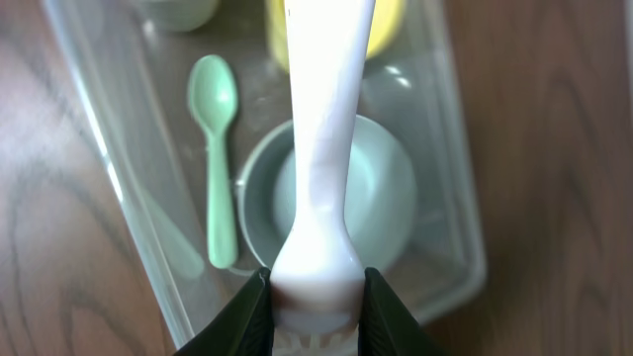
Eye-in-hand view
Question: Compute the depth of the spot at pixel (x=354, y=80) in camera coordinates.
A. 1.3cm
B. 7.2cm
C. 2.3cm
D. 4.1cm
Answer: B

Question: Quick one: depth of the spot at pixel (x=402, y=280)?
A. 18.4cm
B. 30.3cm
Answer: B

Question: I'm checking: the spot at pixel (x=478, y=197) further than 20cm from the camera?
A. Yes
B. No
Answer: A

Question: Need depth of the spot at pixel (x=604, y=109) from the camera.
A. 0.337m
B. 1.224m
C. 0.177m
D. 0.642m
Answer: A

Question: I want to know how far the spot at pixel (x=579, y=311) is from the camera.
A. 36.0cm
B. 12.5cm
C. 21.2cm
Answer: A

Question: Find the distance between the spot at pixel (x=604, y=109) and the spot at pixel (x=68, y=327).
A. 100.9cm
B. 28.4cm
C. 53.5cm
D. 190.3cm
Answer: C

